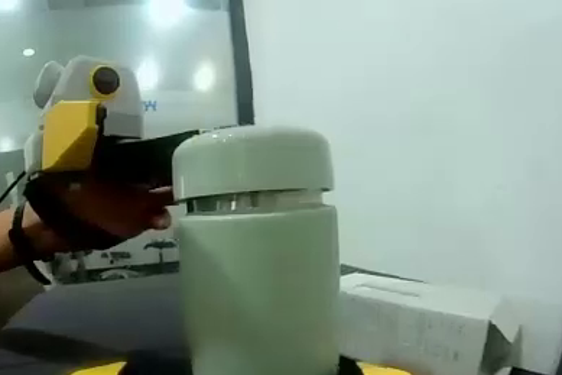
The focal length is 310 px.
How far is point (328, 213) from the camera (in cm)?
9.7
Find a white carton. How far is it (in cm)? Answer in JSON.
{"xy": [452, 336], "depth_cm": 17.1}
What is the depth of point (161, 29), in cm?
95.5
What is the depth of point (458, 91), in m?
0.36
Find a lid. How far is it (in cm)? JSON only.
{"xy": [243, 158], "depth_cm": 9.1}
